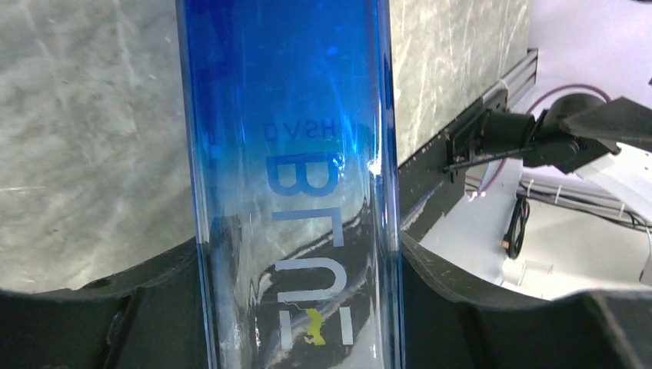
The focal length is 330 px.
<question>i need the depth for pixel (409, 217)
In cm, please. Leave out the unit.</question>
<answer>38.0</answer>
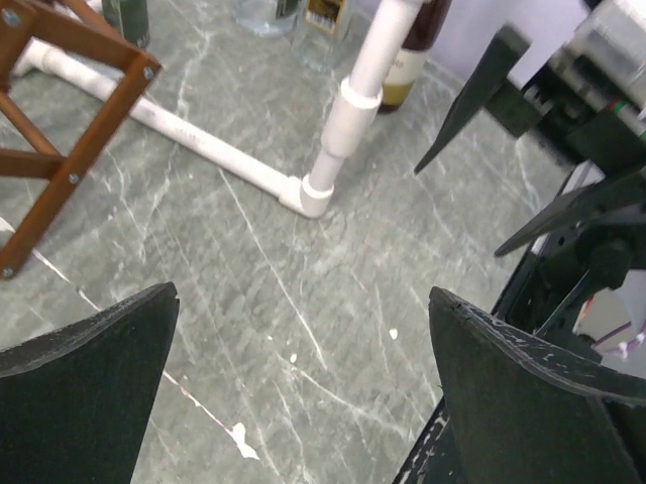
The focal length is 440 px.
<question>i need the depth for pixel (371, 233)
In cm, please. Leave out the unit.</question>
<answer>49.7</answer>
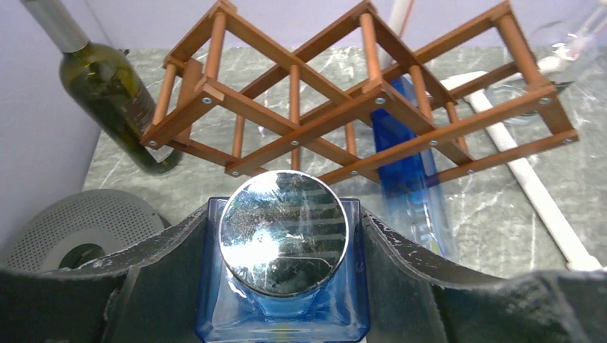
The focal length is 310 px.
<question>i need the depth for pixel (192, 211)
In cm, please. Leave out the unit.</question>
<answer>46.1</answer>
